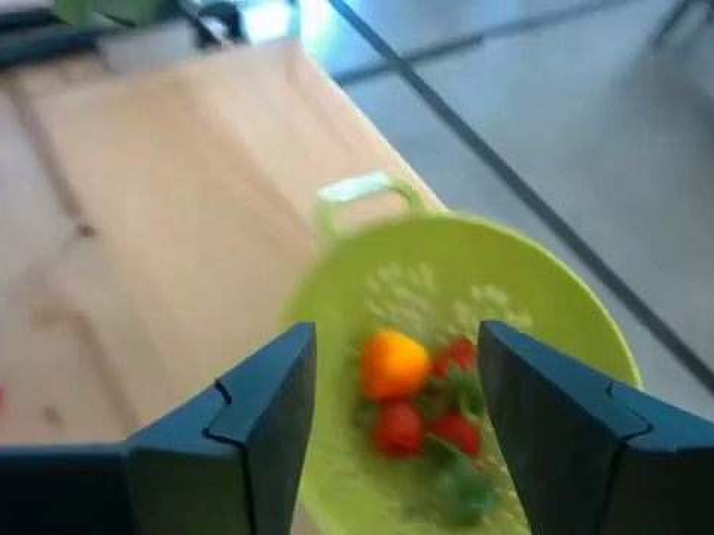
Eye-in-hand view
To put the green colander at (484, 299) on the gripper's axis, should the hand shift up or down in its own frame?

Down.

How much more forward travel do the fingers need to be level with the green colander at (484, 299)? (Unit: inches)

~5.1 inches.

